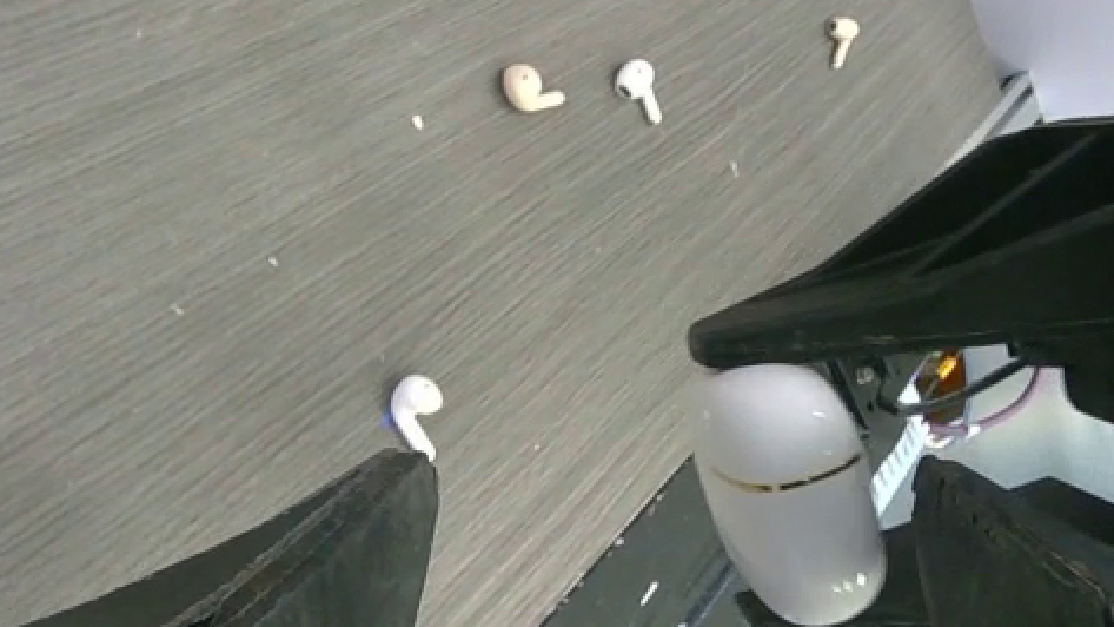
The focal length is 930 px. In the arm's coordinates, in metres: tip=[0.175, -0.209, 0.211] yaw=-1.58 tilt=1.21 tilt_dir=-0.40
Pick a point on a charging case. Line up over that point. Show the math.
Charging case: at (785, 489)
Where the gripper would land: (671, 464)
Offset right in the picture ≈ 0.007 m
Offset up in the picture ≈ -0.004 m
Picture right, in the arm's axes = (cos(yaw), sin(yaw)) = (cos(-1.58), sin(-1.58)) = (-0.009, -1.000)
Picture up, in the arm's axes = (-sin(yaw), cos(yaw)) = (1.000, -0.009)
Move = offset right * picture right + offset up * picture up = 0.007 * (-0.009, -1.000) + (-0.004) * (1.000, -0.009) = (-0.004, -0.007) m
Target = tip + move = (0.175, -0.209) + (-0.004, -0.007) = (0.171, -0.216) m
Length of the move = sqrt((-0.004)^2 + (-0.007)^2) = 0.008 m
Lined up before moving (within 0.02 m)? 0.008 < 0.02, so yes
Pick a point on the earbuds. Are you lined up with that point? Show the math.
Earbuds: at (639, 83)
Where the gripper would land: (671, 464)
Offset right in the picture ≈ 0.166 m, ignoring height (the point only appears left of the landing spot because of the viewpoint)
Offset up in the picture ≈ 0.188 m
Picture right, in the arm's axes = (cos(yaw), sin(yaw)) = (cos(-1.58), sin(-1.58)) = (-0.009, -1.000)
Picture up, in the arm's axes = (-sin(yaw), cos(yaw)) = (1.000, -0.009)
Move = offset right * picture right + offset up * picture up = 0.166 * (-0.009, -1.000) + 0.188 * (1.000, -0.009) = (0.187, -0.168) m
Target = tip + move = (0.175, -0.209) + (0.187, -0.168) = (0.362, -0.377) m
Length of the move = sqrt(0.187^2 + (-0.168)^2) = 0.251 m
Lined up (within 0.02 m)? 0.251 >= 0.02, so no
